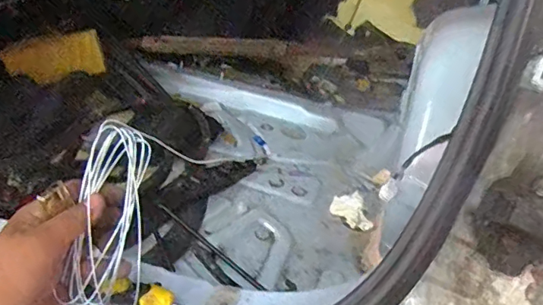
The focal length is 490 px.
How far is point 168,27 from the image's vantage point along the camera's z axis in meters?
1.315

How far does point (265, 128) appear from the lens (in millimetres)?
1264

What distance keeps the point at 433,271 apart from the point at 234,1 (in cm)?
123.3

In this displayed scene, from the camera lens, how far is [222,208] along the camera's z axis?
0.930m

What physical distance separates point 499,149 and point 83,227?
0.344 metres

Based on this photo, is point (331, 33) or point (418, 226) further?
point (331, 33)

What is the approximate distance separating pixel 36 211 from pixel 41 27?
0.796 m

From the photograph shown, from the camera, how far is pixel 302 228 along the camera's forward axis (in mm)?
922

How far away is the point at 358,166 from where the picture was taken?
1.135 metres

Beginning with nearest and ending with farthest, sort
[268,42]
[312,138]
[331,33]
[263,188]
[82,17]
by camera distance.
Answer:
[263,188] < [82,17] < [312,138] < [268,42] < [331,33]

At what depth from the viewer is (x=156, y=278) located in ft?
1.629

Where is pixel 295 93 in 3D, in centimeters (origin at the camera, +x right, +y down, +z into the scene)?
(7.0, -17.3, 145.4)

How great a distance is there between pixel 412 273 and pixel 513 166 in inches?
4.68

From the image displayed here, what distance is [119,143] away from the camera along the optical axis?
1.398 ft

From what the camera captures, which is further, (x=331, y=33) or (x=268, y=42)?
(x=331, y=33)

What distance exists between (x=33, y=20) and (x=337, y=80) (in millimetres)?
859

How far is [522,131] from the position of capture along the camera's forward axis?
412 mm

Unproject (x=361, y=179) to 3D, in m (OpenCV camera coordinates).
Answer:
(0.191, 0.056, 1.089)

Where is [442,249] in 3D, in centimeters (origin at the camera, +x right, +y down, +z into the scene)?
(14.1, 8.0, 43.0)

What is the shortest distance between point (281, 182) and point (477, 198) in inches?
25.01

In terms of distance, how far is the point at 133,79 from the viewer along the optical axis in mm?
1308

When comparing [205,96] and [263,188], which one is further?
[205,96]

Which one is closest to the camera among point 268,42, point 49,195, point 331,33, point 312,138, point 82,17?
point 49,195
